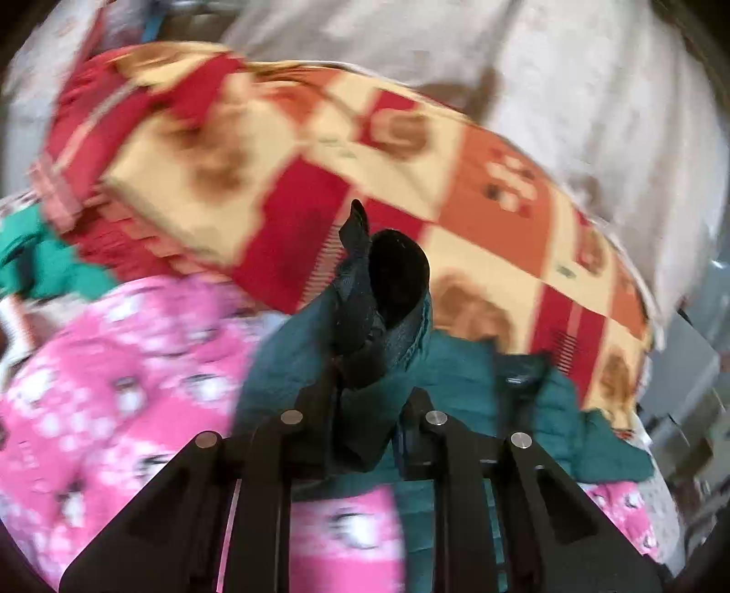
the point at 370,189 depth value - 44 centimetres
the point at 284,358-the point at 251,299 closer to camera - the point at 284,358
the point at 454,173 distance from viewpoint - 45 centimetres
more remote of the point at 284,375 and the point at 549,127 - the point at 549,127
depth of the point at 278,429 - 7 centimetres
